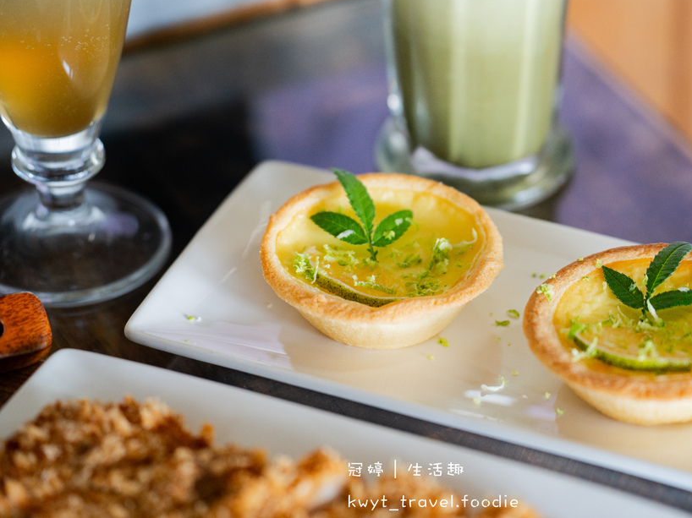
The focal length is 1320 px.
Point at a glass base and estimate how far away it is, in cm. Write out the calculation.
Pixel: (485, 181)
Endpoints: (376, 156), (567, 179)
Span in the image = sqrt((567 - 376)**2 + (179 - 156)**2) = 192 px
Actual span ~ 7.8 cm
Depth = focal length * actual span / span in the image = 1320 * 7.8 / 192 = 53.6 cm
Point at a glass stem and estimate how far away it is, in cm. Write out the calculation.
Pixel: (59, 166)
Endpoints: (15, 172), (104, 160)
Span in the image = sqrt((104 - 15)**2 + (172 - 160)**2) = 90 px
Actual span ~ 3.3 cm
Depth = focal length * actual span / span in the image = 1320 * 3.3 / 90 = 48.4 cm
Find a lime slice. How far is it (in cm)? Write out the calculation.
Pixel: (636, 359)
Endpoints: (575, 344), (689, 369)
Span in the image = sqrt((689 - 575)**2 + (369 - 344)**2) = 117 px
Actual span ~ 3.6 cm
Depth = focal length * actual span / span in the image = 1320 * 3.6 / 117 = 40.6 cm
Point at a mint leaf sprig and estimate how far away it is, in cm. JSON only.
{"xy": [654, 281], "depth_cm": 42.6}
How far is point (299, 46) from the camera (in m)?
0.637
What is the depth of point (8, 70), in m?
0.453
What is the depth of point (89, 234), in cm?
51.1
